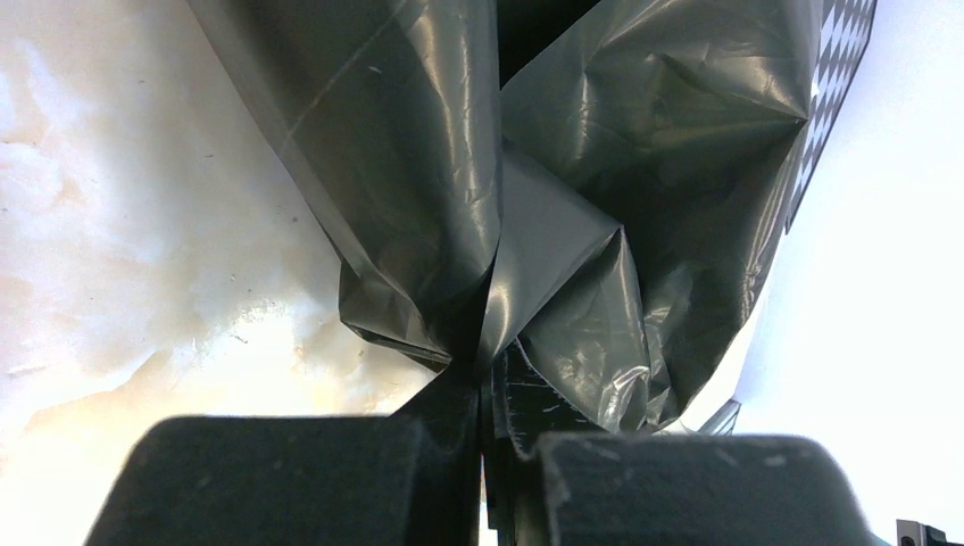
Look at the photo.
Query: How far left or right of the fingertips is the bouquet at (399, 171)? Answer in a sentence.
Result: Measured sideways from the fingers, the position of the bouquet at (399, 171) is 1.8cm to the left.
Query: Tell me the distance between the camera and the bouquet at (399, 171). Answer in a sentence.
Result: The distance between the lens and the bouquet at (399, 171) is 9.7cm.
